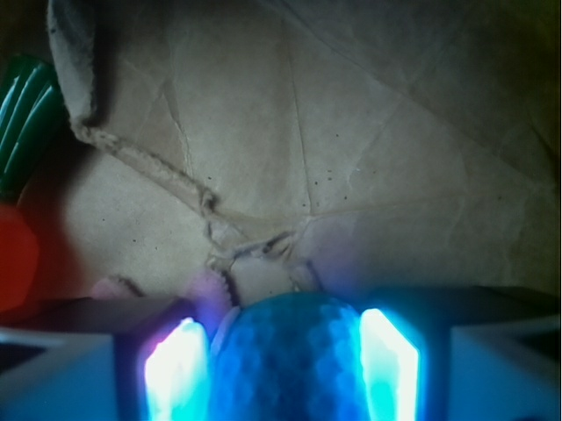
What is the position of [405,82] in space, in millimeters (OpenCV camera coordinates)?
(33, -32, 68)

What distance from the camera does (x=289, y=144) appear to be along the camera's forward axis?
0.068 m

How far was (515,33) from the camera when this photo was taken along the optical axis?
63mm

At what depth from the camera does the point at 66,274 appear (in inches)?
2.72

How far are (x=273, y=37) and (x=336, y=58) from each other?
0.054 feet

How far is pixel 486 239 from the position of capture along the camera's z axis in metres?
0.063

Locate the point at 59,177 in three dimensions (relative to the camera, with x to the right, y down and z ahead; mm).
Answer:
(-53, -10, 71)

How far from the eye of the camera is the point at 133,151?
0.219 feet

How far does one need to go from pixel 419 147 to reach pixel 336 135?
2.0 cm

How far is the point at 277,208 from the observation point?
67mm

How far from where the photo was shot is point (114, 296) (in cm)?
6.7

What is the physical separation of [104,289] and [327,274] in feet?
0.175

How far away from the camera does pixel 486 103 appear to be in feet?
0.214

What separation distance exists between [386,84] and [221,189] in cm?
4.7
